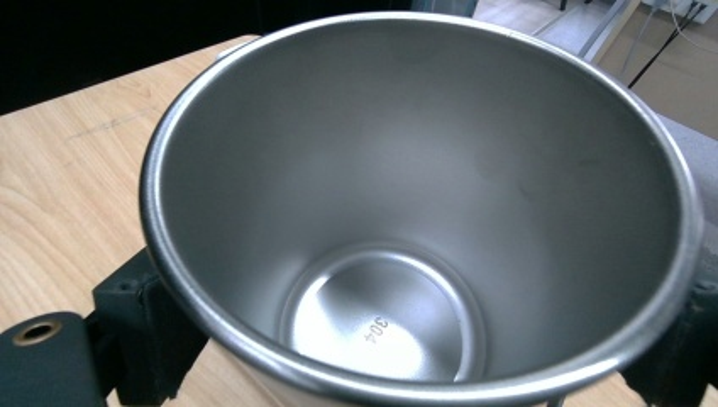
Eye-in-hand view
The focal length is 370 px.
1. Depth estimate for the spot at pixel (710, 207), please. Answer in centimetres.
143.6
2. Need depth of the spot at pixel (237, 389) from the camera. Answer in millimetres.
243
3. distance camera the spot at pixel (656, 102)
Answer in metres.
1.168
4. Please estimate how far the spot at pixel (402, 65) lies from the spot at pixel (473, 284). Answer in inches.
3.2
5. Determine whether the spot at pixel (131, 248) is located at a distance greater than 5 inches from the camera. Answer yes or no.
yes
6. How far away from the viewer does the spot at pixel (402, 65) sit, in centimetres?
11.2
